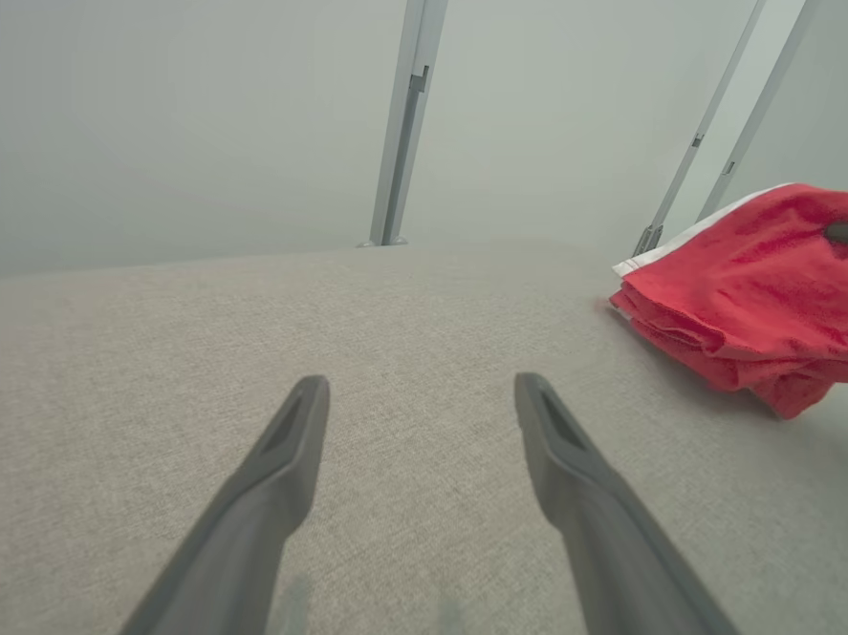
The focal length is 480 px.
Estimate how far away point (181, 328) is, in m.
0.243
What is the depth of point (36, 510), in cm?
14.1
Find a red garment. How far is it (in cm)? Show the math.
Pixel: (788, 312)
Opposite edges: (769, 192), (826, 394)
Size in the image = sqrt((826 - 769)^2 + (394 - 192)^2) = 210 px
Actual size ≈ 13.4 cm
Distance = focal length * actual size / size in the image = 480 * 13.4 / 210 = 30.6 cm
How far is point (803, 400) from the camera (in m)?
0.284
